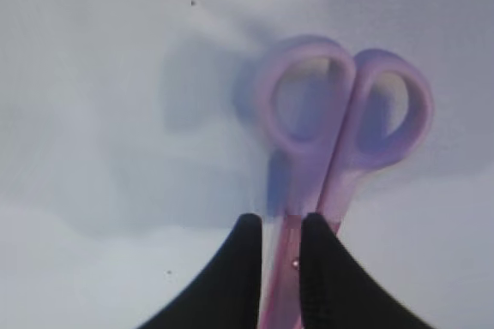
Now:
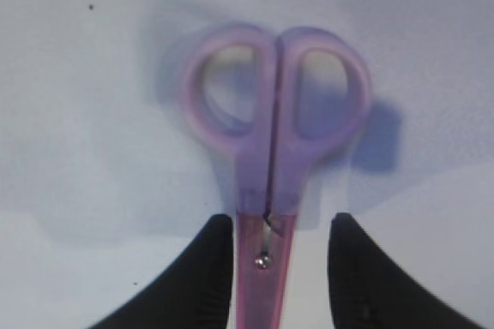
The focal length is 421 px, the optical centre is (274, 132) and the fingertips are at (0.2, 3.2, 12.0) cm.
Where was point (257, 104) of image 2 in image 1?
[328, 114]
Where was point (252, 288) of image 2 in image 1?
[286, 289]
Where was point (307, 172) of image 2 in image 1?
[360, 183]
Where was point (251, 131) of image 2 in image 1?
[316, 138]
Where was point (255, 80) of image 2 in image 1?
[329, 94]
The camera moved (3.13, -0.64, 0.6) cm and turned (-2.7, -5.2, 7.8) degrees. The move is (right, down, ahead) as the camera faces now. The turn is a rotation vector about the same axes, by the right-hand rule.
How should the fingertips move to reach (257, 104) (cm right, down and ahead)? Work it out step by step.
In image 1: (328, 114)
Lens distortion: small
Corrected for the turn = (328, 114) rotated by (2.7, 5.2, -7.8) degrees = (363, 84)
Shift in x = 363 - 257 = 106 px
Pixels from centre = 363 - 274 = 89 px
Depth = (focal length × move right - pixels from centre × move ahead) / shift = (421 × 3.13 - 89 × 0.6) / 106 = (1317.73 - 53.4) / 106 = 1264.33 / 106 = 11.9 cm
Right of the camera = (x - centre x) × depth / focal length = (257 - 274) × 11.9 / 421 = -0.5 cm
Down from the camera = (y - centre y) × depth / focal length = (104 - 132) × 11.9 / 421 = -0.8 cm
Offset = (right, down, depth) - fingertips = (-0.5, -0.8, 11.9) - (0.2, 3.2, 12.0) = (-0.7, -4.0, -0.1) cm
Between the fingers? no
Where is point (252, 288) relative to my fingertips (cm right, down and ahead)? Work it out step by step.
In image 1: (286, 289)
Lens distortion: small
Corrected for the turn = (286, 289) rotated by (2.7, 5.2, -7.8) degrees = (344, 262)
Shift in x = 344 - 252 = 92 px
Pixels from centre = 344 - 274 = 70 px
Depth = (focal length × move right - pixels from centre × move ahead) / shift = (421 × 3.13 - 70 × 0.6) / 92 = (1317.73 - 42) / 92 = 1275.73 / 92 = 13.9 cm
Right of the camera = (x - centre x) × depth / focal length = (252 - 274) × 13.9 / 421 = -0.7 cm
Down from the camera = (y - centre y) × depth / focal length = (288 - 132) × 13.9 / 421 = 5.2 cm
Offset = (right, down, depth) - fingertips = (-0.7, 5.2, 13.9) - (0.2, 3.2, 12.0) = (-0.9, 2.0, 1.9) cm
Between the fingers? no
